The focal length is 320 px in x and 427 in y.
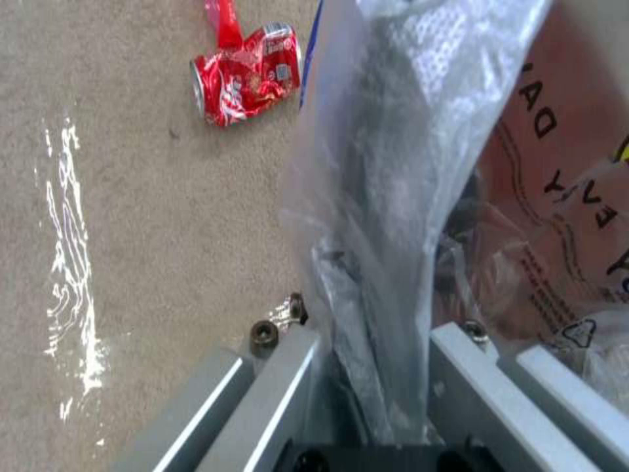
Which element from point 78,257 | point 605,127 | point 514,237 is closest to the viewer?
point 605,127

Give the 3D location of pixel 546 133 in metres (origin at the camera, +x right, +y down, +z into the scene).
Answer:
(0.107, -0.034, 0.147)

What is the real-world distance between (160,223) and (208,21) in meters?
0.193

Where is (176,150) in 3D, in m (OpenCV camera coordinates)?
(-0.162, -0.072, 0.374)

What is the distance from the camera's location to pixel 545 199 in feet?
0.513

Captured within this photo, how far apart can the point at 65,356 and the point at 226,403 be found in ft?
1.160

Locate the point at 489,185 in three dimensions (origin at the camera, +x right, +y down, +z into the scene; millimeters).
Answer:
(96, -19, 175)

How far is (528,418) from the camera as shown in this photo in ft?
0.211

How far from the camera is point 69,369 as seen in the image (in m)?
0.330

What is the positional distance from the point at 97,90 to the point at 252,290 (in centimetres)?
24.0

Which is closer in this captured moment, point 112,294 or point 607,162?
point 607,162

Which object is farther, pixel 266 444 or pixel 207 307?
pixel 207 307

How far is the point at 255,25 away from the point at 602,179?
403 millimetres

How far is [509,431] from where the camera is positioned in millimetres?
63

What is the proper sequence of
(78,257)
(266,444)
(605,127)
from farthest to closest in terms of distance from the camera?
(78,257) > (605,127) > (266,444)

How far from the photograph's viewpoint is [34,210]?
12.75 inches

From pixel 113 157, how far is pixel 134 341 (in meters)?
0.156

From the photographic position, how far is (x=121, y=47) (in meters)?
0.356

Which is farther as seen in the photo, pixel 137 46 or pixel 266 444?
pixel 137 46

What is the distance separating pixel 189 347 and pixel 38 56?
10.97 inches

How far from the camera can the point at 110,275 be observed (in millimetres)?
346

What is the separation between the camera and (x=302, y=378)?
0.079 m

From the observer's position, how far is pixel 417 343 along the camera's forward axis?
87 mm
